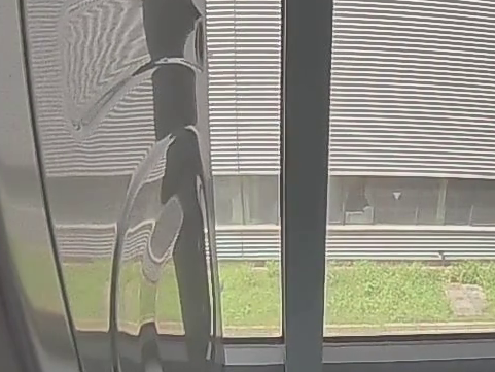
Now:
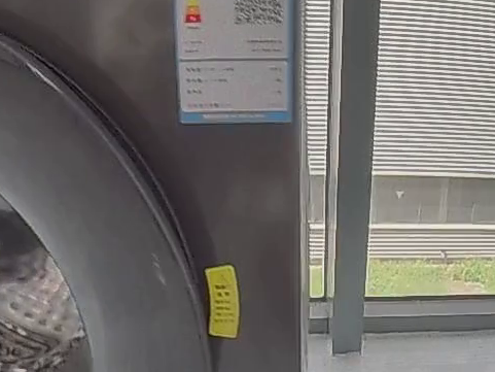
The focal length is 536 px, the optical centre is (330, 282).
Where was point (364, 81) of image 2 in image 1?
[315, 90]
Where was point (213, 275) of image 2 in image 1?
out of view
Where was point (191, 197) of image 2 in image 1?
out of view
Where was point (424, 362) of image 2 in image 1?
out of view
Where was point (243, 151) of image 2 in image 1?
out of view
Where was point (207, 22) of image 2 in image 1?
out of view
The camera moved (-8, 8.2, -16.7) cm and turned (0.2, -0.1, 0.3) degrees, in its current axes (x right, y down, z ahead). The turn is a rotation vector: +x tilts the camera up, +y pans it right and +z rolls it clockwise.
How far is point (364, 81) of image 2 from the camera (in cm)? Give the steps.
Same point in image 1: (315, 90)
Lens distortion: too large to triangulate
Estimated depth ≈ 90.0 cm
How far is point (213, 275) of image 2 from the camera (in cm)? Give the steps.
Same point in image 1: out of view, so can't triangulate
Estimated depth ≈ 35.0 cm
